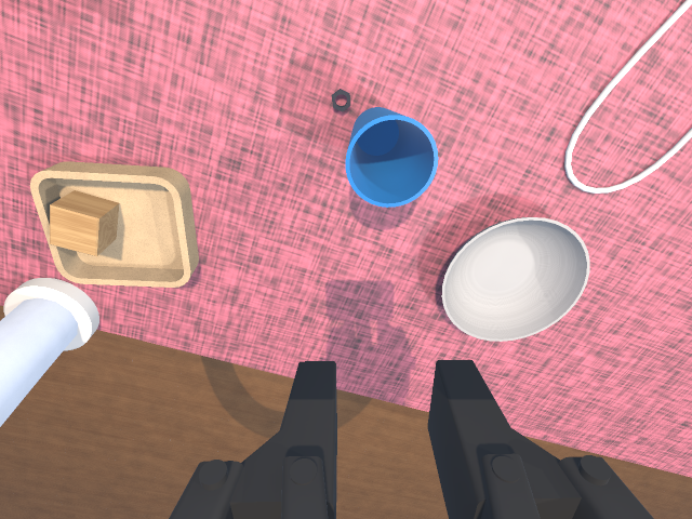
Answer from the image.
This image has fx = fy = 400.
Which is the far one, point (644, 279) or the nut at (341, 107)? Format: JSON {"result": "point (644, 279)"}
From the camera, how far is the cup at (389, 158) (cm)? Format: JSON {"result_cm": 36.1}
Pick the nearer of the cube at (83, 223) and the bowl at (515, 279). Format: JSON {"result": "cube"}
Report the depth value at the tray at (137, 227). Answer in cm. Format: JSON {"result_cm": 40.4}
what's the real distance the nut at (341, 107) to the tray at (137, 227)
Answer in cm. Format: JSON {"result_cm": 23.8}
